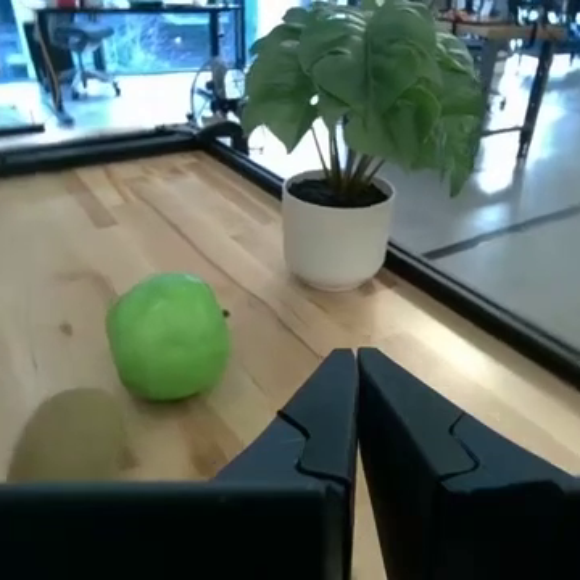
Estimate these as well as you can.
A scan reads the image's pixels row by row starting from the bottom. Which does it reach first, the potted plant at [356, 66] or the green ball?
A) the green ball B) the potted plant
A
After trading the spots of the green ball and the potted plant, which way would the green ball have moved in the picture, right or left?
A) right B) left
A
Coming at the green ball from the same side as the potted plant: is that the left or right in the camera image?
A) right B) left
A
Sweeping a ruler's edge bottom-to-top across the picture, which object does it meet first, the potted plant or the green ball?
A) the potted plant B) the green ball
B
